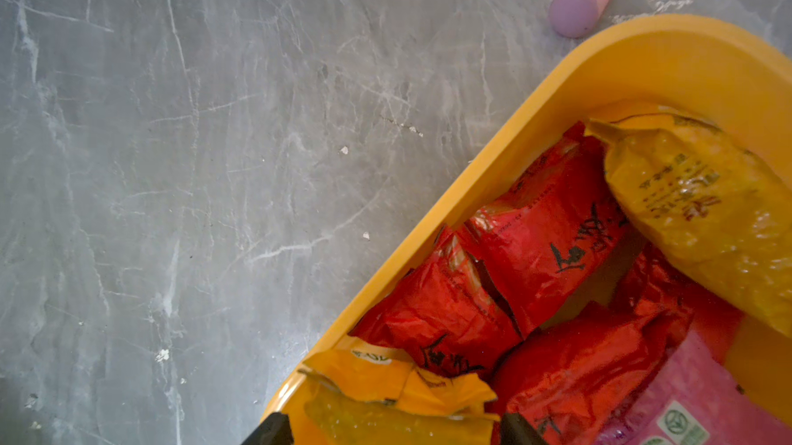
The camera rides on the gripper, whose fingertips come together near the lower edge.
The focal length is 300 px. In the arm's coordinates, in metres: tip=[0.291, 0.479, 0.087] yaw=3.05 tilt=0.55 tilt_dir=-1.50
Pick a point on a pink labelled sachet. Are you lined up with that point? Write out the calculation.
Pink labelled sachet: pixel (692, 434)
Going straight down, the gripper lands at: (389, 429)
Error right in the picture ≈ 0.109 m
Error up in the picture ≈ -0.008 m
Picture right, in the arm's axes = (cos(yaw), sin(yaw)) = (cos(3.05), sin(3.05)) = (-0.996, 0.091)
Picture up, in the arm's axes = (-sin(yaw), cos(yaw)) = (-0.091, -0.996)
Move = error right * picture right + error up * picture up = 0.109 * (-0.996, 0.091) + (-0.008) * (-0.091, -0.996) = (-0.108, 0.018) m
Target = tip + move = (0.291, 0.479) + (-0.108, 0.018) = (0.183, 0.497) m
Distance to move = sqrt((-0.108)^2 + 0.018^2) = 0.109 m
Lined up (within 0.02 m)? 0.109 >= 0.02, so no
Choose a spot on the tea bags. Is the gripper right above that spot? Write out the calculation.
Tea bags: pixel (530, 249)
Going straight down, the gripper lands at: (389, 429)
Error right in the picture ≈ 0.056 m
Error up in the picture ≈ 0.056 m
Picture right, in the arm's axes = (cos(yaw), sin(yaw)) = (cos(3.05), sin(3.05)) = (-0.996, 0.091)
Picture up, in the arm's axes = (-sin(yaw), cos(yaw)) = (-0.091, -0.996)
Move = error right * picture right + error up * picture up = 0.056 * (-0.996, 0.091) + 0.056 * (-0.091, -0.996) = (-0.061, -0.051) m
Target = tip + move = (0.291, 0.479) + (-0.061, -0.051) = (0.230, 0.428) m
Distance to move = sqrt((-0.061)^2 + (-0.051)^2) = 0.080 m
Lined up (within 0.02 m)? 0.080 >= 0.02, so no
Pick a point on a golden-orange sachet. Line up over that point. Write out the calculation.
Golden-orange sachet: pixel (701, 213)
Going straight down, the gripper lands at: (389, 429)
Error right in the picture ≈ 0.105 m
Error up in the picture ≈ 0.066 m
Picture right, in the arm's axes = (cos(yaw), sin(yaw)) = (cos(3.05), sin(3.05)) = (-0.996, 0.091)
Picture up, in the arm's axes = (-sin(yaw), cos(yaw)) = (-0.091, -0.996)
Move = error right * picture right + error up * picture up = 0.105 * (-0.996, 0.091) + 0.066 * (-0.091, -0.996) = (-0.111, -0.056) m
Target = tip + move = (0.291, 0.479) + (-0.111, -0.056) = (0.180, 0.423) m
Distance to move = sqrt((-0.111)^2 + (-0.056)^2) = 0.124 m
Lined up already (within 0.02 m)? 0.124 >= 0.02, so no
